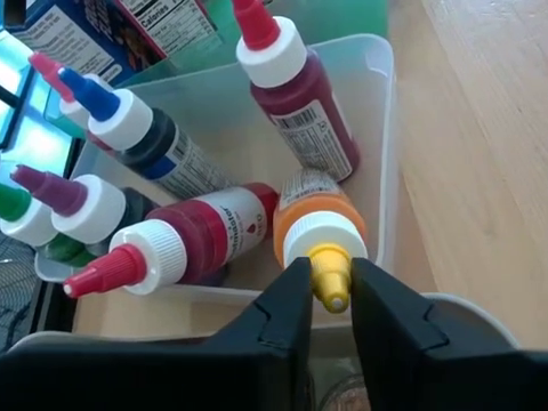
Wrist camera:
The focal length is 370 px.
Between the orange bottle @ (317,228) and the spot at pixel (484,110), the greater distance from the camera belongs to the spot at pixel (484,110).
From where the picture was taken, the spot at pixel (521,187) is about 17.4 centimetres away.
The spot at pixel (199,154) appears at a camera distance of 20.9 centimetres.
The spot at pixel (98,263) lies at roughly 13.0 centimetres from the camera.
